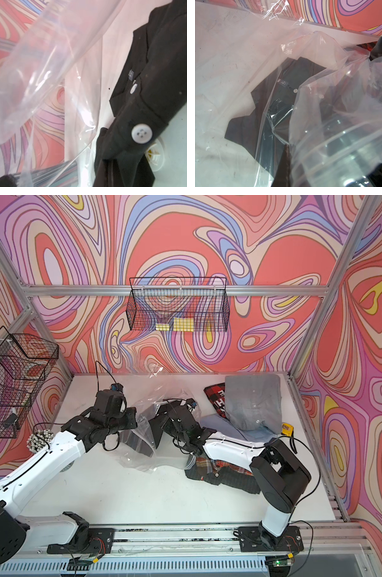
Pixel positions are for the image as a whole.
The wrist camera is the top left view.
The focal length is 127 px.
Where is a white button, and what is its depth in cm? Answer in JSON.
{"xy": [141, 133], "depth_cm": 7.0}
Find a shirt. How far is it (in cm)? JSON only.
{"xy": [179, 58], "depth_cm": 5.7}
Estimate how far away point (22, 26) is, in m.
0.51
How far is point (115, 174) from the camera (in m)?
0.07
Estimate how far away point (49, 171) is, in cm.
40.8
